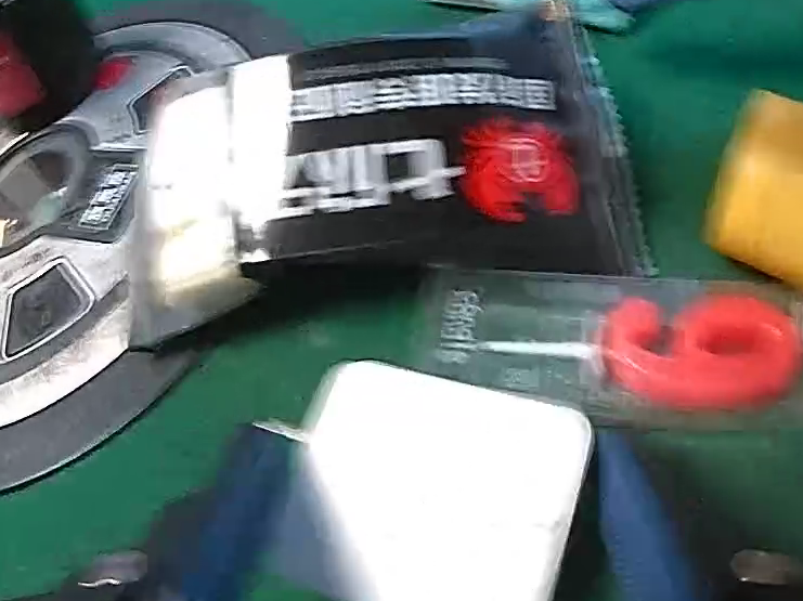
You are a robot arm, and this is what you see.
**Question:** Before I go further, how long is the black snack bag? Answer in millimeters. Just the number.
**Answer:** 90

